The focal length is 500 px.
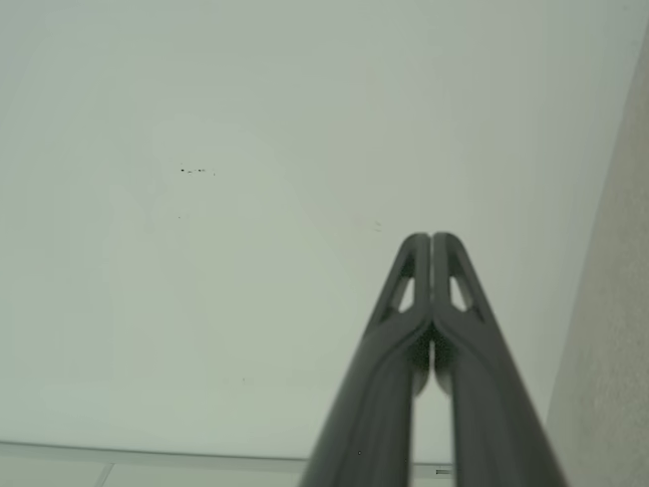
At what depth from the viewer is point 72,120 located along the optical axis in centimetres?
69.5

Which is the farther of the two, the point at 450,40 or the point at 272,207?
the point at 272,207

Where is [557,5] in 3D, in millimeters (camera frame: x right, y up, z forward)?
(239, 250, 464)

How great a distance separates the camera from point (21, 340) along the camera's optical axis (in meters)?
1.020

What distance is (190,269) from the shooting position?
819 millimetres

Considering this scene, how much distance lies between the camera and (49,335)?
991 millimetres

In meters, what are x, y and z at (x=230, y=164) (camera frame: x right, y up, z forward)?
(-0.122, 0.106, 0.686)

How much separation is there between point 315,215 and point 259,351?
0.323 metres

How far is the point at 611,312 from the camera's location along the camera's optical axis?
34.0 centimetres

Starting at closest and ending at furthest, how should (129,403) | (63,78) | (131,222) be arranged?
(63,78), (131,222), (129,403)

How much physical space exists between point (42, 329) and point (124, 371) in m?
0.156

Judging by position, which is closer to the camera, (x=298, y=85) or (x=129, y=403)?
(x=298, y=85)

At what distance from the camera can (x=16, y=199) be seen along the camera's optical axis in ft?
2.619

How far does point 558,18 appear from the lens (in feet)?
1.545

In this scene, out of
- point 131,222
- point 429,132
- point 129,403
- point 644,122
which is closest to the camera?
point 644,122

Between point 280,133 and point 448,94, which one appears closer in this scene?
point 448,94

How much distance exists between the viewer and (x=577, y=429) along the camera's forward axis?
0.432 metres

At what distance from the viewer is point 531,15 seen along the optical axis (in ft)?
1.566

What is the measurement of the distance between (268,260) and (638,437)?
1.888ft

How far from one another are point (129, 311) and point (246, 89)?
0.475 meters

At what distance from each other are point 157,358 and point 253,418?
0.205 meters

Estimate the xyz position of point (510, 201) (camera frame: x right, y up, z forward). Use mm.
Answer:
(246, 56, 622)

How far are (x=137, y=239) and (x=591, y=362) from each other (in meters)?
0.657
